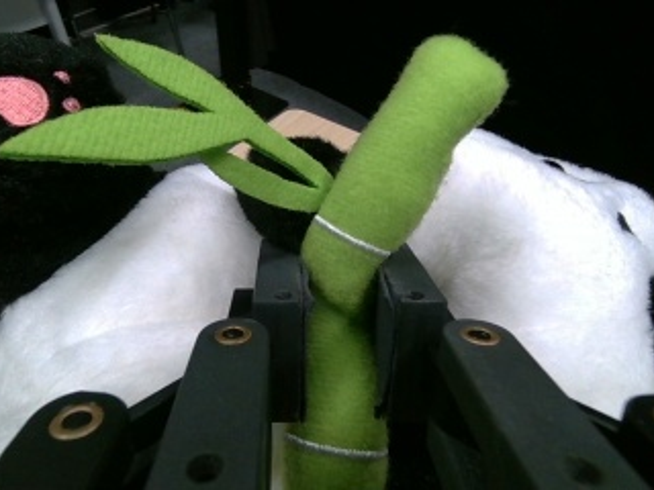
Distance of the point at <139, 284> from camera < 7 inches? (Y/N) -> Y
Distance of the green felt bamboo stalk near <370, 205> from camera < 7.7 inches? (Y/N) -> Y
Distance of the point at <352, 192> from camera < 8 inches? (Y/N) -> Y
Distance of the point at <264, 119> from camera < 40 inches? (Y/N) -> N
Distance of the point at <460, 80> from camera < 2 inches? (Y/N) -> N
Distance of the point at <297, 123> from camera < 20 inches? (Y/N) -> N
